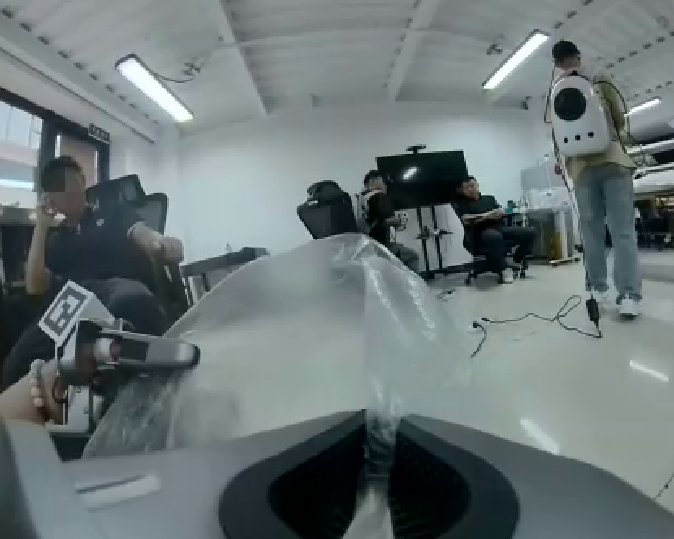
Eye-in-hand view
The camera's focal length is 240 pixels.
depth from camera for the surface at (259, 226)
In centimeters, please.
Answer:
around 332.4 cm
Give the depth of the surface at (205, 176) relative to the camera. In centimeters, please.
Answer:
around 331.9 cm
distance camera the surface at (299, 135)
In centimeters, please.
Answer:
around 331.6 cm
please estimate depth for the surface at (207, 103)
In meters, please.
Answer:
around 2.860 m
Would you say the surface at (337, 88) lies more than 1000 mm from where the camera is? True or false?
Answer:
true
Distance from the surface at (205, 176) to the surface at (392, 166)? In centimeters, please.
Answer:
around 256.6 cm
